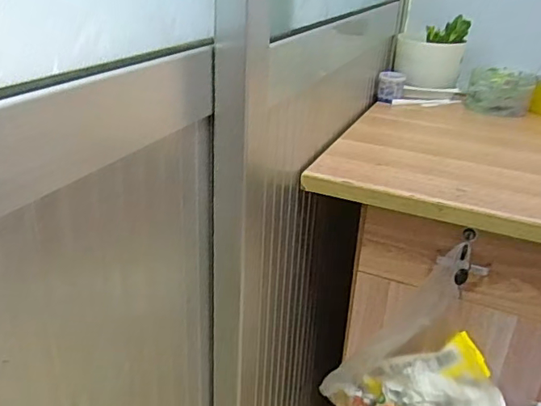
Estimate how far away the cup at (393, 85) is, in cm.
104.5
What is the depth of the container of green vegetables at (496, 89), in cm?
102.5
